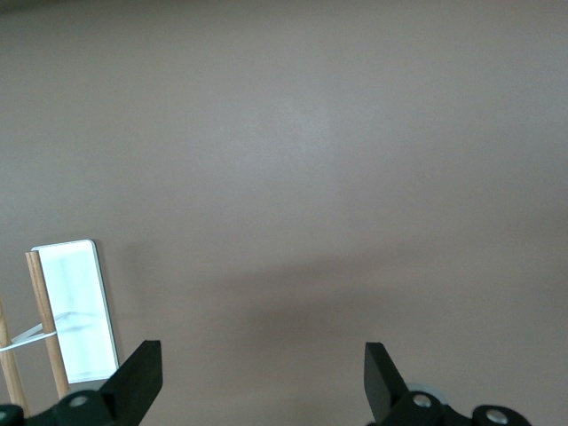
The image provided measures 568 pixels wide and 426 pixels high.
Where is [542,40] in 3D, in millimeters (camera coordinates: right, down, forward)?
(380, -262, 507)

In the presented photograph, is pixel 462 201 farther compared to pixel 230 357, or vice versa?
pixel 230 357

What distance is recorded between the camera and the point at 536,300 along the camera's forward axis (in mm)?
544

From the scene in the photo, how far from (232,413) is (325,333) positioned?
8.43 inches

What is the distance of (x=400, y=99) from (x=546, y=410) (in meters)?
0.56

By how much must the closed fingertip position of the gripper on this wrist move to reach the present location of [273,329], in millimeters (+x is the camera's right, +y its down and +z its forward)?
(-11, 124, 402)

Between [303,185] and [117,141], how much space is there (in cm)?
30.5

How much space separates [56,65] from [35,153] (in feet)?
0.47

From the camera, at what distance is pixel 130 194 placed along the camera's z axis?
55.5 cm

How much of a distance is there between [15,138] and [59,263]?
21.5 cm

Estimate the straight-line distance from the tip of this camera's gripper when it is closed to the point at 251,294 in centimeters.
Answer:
40.6

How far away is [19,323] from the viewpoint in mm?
585

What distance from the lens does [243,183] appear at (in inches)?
21.48

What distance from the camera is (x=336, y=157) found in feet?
1.76

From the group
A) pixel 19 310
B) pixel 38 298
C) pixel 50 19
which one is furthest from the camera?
pixel 19 310

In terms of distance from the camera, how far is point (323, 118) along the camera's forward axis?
1.742 feet

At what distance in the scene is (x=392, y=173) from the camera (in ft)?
1.75

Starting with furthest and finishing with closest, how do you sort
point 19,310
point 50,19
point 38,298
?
point 19,310, point 50,19, point 38,298

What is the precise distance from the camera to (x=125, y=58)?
534 millimetres

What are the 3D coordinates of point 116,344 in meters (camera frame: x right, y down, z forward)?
(-0.289, 0.217, 0.580)

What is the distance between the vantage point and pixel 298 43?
1.711 ft

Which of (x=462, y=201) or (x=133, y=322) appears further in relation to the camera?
(x=133, y=322)

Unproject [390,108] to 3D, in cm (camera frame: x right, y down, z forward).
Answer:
(16.0, -16.6, 52.6)

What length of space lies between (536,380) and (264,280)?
0.47 meters

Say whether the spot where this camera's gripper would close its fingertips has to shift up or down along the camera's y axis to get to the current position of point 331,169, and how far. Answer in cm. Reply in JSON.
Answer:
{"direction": "up", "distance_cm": 13.6}

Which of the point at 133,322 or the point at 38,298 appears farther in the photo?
the point at 133,322

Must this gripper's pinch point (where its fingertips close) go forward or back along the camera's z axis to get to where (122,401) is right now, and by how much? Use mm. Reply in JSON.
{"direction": "back", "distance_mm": 49}
